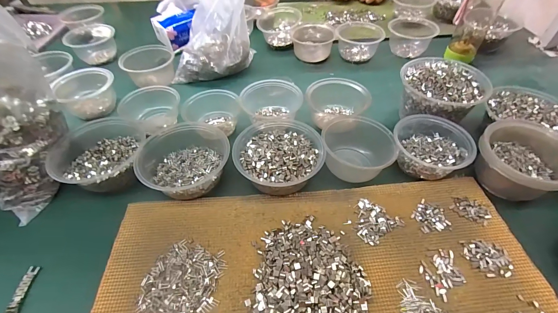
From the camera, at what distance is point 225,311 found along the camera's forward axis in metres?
0.311

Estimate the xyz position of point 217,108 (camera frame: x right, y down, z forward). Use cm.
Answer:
(-13.8, -10.8, 61.2)

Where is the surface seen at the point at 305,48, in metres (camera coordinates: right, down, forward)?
(0.068, -0.276, 0.702)

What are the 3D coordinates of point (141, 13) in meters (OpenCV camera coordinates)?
(-0.887, -0.923, 1.771)

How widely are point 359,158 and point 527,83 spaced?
459mm

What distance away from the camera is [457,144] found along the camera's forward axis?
0.435 meters

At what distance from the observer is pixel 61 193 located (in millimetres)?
429

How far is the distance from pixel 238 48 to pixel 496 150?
0.516 metres

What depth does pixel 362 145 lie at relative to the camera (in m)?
0.469

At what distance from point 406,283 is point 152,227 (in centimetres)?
33.8

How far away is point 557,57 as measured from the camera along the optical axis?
0.655 m

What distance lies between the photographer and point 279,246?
0.351 m

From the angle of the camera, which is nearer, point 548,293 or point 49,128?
point 548,293

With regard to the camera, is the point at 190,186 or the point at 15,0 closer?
the point at 190,186

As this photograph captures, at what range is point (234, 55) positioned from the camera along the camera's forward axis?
60.3 centimetres

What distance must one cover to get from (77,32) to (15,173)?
1.646 ft

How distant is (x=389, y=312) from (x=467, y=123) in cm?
39.2

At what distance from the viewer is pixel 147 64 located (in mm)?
660

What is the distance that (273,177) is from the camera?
38.6 centimetres

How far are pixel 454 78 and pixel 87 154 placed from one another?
62.8 cm

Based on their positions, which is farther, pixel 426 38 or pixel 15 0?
pixel 15 0

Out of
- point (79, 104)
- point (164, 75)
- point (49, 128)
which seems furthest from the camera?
point (164, 75)

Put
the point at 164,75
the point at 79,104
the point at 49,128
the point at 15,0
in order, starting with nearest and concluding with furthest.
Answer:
the point at 49,128
the point at 79,104
the point at 164,75
the point at 15,0
